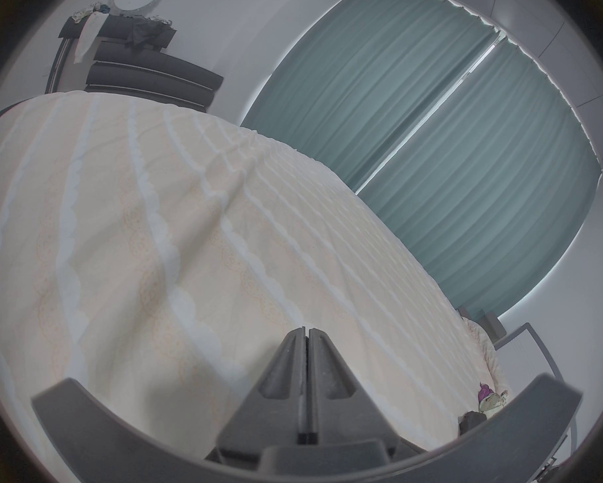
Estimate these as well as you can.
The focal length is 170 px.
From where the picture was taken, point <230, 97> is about 141.8 cm away.
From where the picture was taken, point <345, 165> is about 139.6 cm away.
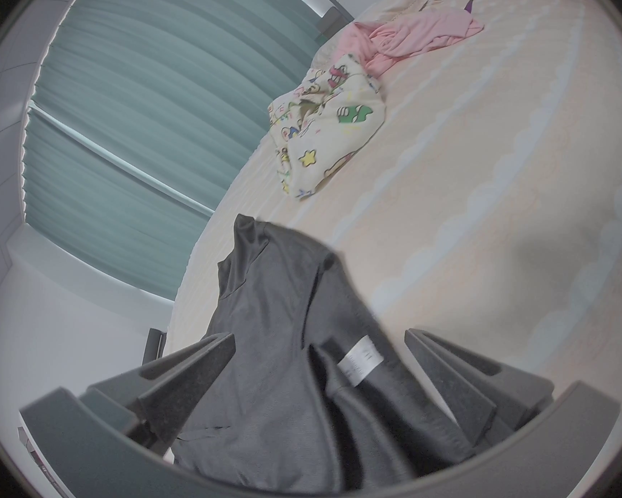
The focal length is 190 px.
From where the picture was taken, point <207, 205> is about 154.0 cm away.
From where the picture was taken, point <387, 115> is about 18.8 cm away.
